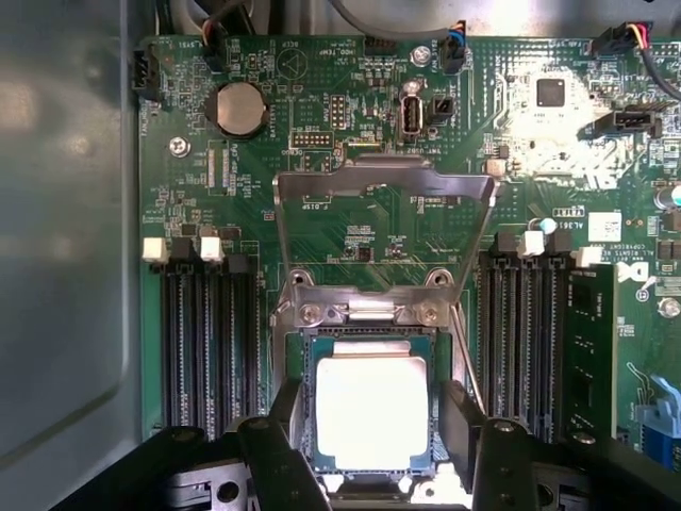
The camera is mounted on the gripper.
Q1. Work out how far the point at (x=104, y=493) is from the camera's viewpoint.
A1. Around 7.7cm.

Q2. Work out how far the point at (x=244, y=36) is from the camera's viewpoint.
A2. Around 16.5cm.

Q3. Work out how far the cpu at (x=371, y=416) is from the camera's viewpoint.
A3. Around 16.1cm.

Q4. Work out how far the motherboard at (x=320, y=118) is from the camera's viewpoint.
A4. Around 16.6cm.

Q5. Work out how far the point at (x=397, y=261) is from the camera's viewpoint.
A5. Around 16.7cm.

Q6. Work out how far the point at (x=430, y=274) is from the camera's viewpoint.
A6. Around 16.6cm.

